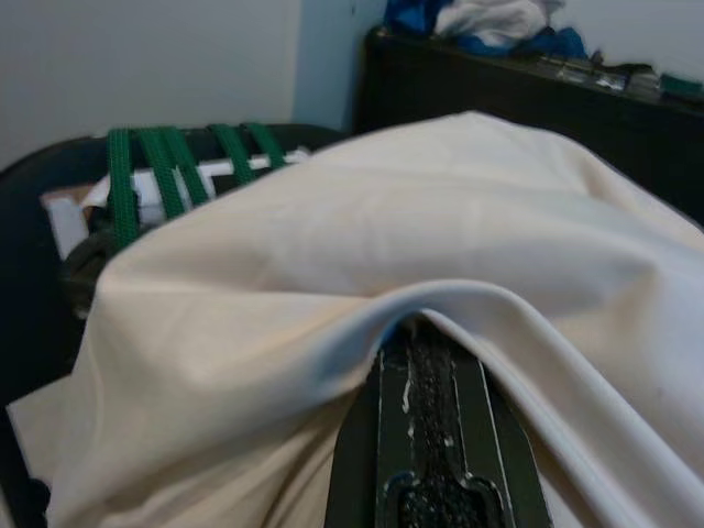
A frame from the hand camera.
Range to the fabric @ (331, 253)? Tell me briefly.
106 millimeters, roughly.
Nearer to camera: pixel (537, 396), or pixel (253, 288)? Answer in a sentence.
Pretty sure it's pixel (537, 396).
Pixel (306, 406) — depth? Answer in a sentence.
The depth is 88 millimeters.
Could you check if pixel (281, 387) is closer to the camera than 50 millimeters? Write 1 for yes and 0 for no.
0
